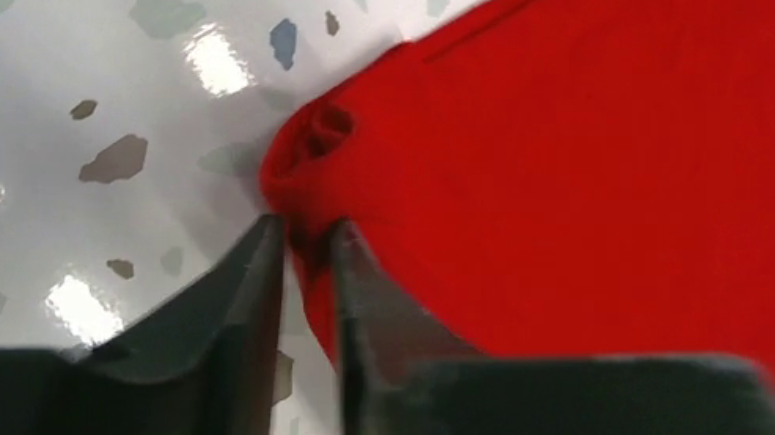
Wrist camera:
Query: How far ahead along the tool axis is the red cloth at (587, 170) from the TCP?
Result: 3.0 in
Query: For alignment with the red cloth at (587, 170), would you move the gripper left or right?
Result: right
